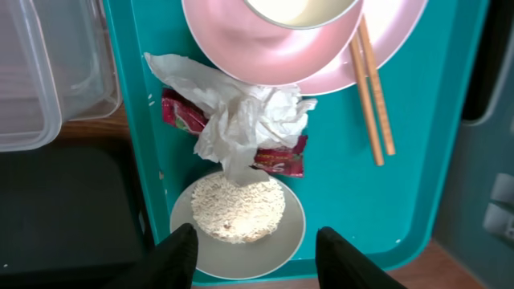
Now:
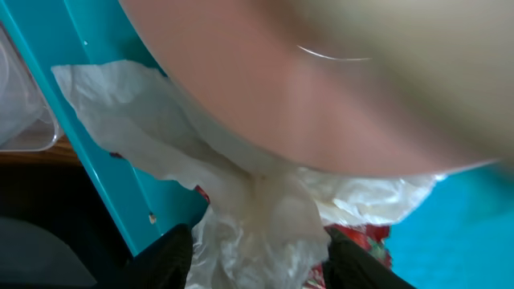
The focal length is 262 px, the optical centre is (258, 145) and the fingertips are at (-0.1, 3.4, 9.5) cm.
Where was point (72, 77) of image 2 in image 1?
[151, 58]
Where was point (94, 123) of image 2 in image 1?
[159, 76]
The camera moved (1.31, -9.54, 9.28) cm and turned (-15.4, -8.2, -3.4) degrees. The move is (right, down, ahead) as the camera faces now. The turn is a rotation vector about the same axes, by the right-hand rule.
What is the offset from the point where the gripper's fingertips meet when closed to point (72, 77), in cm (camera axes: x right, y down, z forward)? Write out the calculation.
Same point in image 1: (151, 58)
Lens distortion: small
Corrected for the turn = (151, 58) rotated by (15.4, 8.2, 3.4) degrees = (189, -29)
Shift in x = 189 - 72 = 117 px
Pixels from centre = 189 - 258 = -69 px
Depth = (focal length * move right - pixels from centre * move ahead) / shift = (262 * 1.31 - (-69) * 9.28) / 117 = (343.22 - (-640.32)) / 117 = 983.54 / 117 = 8.4 cm
Right of the camera = (x - centre x) * depth / focal length = (72 - 258) * 8.4 / 262 = -6.0 cm
Down from the camera = (y - centre y) * depth / focal length = (77 - 145) * 8.4 / 262 = -2.2 cm
Offset = (right, down, depth) - fingertips = (-6.0, -2.2, 8.4) - (-0.1, 3.4, 9.5) = (-5.9, -5.6, -1.1) cm
Between the fingers? no
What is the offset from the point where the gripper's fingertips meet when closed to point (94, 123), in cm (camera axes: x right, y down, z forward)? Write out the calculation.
Same point in image 1: (159, 76)
Lens distortion: small
Corrected for the turn = (159, 76) rotated by (15.4, 8.2, 3.4) degrees = (198, -7)
Shift in y = -7 - 123 = -130 px
Pixels from centre = -7 - 145 = -152 px
Depth = (focal length * move down - pixels from centre * move ahead) / shift = (262 * (-9.54) - (-152) * 9.28) / (-130) = (-2499.48 - (-1410.56)) / (-130) = -1088.92 / (-130) = 8.4 cm
Right of the camera = (x - centre x) * depth / focal length = (94 - 258) * 8.4 / 262 = -5.3 cm
Down from the camera = (y - centre y) * depth / focal length = (123 - 145) * 8.4 / 262 = -0.7 cm
Offset = (right, down, depth) - fingertips = (-5.3, -0.7, 8.4) - (-0.1, 3.4, 9.5) = (-5.2, -4.1, -1.1) cm
Between the fingers? no
